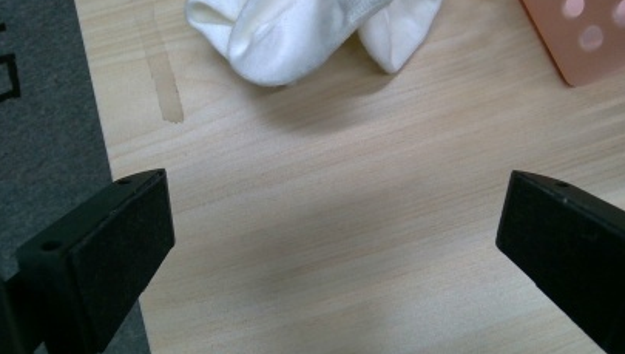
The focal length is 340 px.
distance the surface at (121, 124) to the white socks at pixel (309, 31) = 9.3 cm
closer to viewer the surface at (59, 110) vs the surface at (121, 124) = the surface at (121, 124)
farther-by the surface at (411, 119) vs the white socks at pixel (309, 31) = 2.7 cm
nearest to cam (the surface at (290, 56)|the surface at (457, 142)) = the surface at (290, 56)
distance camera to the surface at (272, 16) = 13.0 cm
